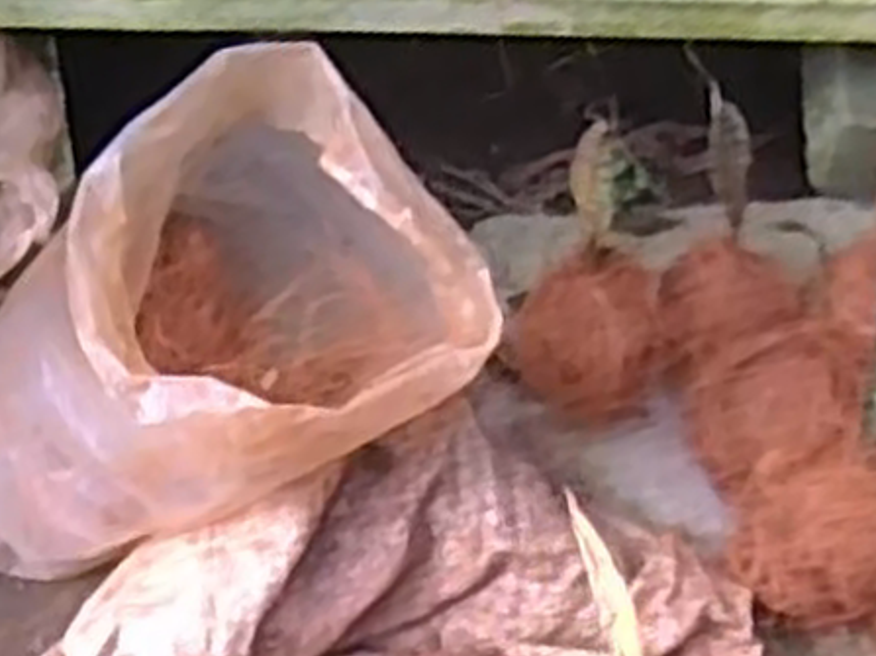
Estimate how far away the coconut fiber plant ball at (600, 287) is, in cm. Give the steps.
Edge pixels: (621, 139), (525, 389)
Actual size ≈ 15.7 cm
Size in pixels = √((621 - 525)² + (389 - 139)²) = 268 px
Focal length ≈ 1500 px
Depth = focal length × actual size / size in pixels = 1500 × 15.7 / 268 = 87.9 cm
